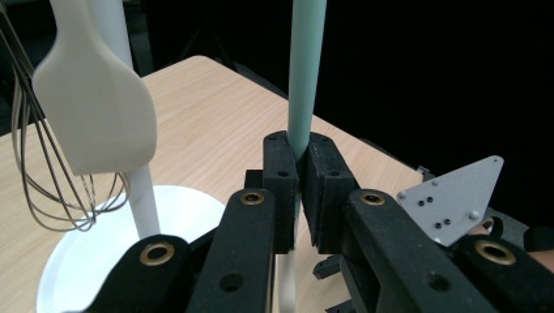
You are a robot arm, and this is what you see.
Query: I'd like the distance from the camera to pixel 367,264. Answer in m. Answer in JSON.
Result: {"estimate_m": 0.074}
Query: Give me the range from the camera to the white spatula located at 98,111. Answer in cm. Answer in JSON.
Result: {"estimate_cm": 11.8}
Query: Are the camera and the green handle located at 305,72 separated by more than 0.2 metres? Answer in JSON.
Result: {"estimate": false}
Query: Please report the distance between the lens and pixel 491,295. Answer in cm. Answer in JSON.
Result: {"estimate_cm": 5.3}
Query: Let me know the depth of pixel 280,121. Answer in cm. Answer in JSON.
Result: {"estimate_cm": 53.0}
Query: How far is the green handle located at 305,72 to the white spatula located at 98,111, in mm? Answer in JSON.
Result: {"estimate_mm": 90}
